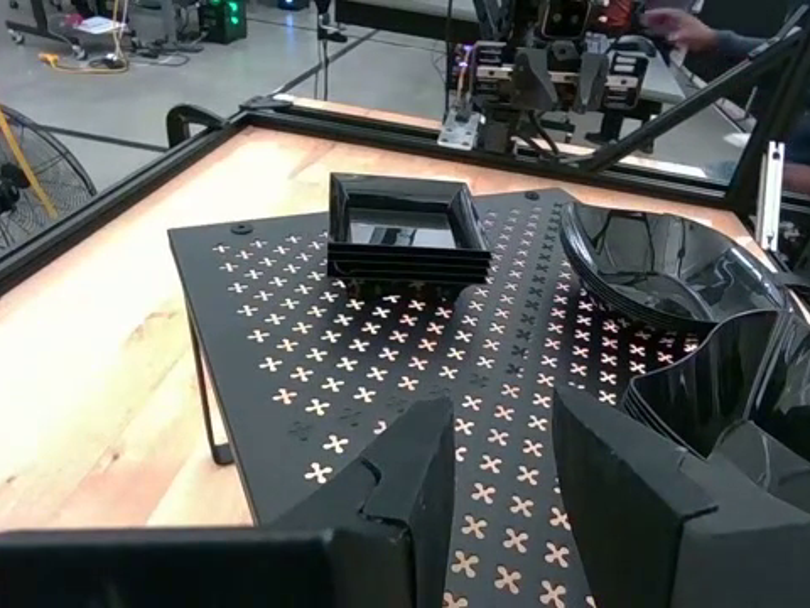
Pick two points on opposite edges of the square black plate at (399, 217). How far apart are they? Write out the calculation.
Actual size: about 6.1 cm
Edge pixels: (331, 212), (476, 221)
Apparent size = sqrt((476 - 331)^2 + (221 - 212)^2) = 145 px
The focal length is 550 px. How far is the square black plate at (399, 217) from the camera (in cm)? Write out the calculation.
Depth = focal length * actual size / apparent size = 550 * 6.1 / 145 = 23.1 cm
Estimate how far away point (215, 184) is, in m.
0.625
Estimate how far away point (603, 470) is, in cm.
7.7
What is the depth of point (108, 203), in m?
0.538
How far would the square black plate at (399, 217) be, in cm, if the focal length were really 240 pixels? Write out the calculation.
Depth = focal length * actual size / apparent size = 240 * 6.1 / 145 = 10.1 cm
